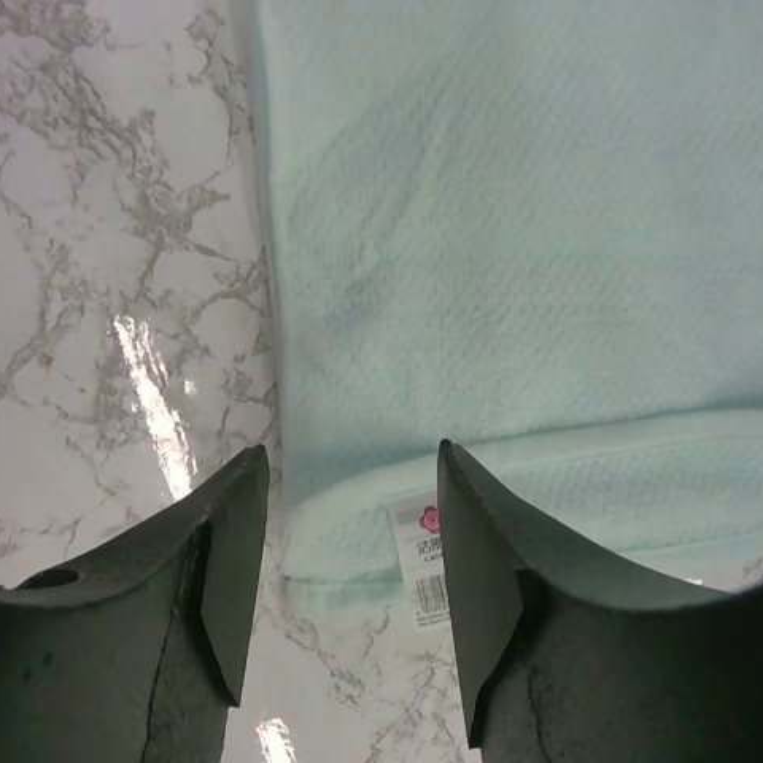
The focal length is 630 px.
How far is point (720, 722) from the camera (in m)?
0.040
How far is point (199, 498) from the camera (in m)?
0.108
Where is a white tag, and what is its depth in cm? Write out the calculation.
Position in the image: (422, 544)
Edge pixels: (410, 498), (433, 627)
Span in the image = √((433 - 410)² + (627 - 498)²) = 131 px
Physical span ≈ 4.9 cm
Depth = focal length · physical span / span in the image = 630 · 4.9 / 131 = 23.6 cm
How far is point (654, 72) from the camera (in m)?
0.223
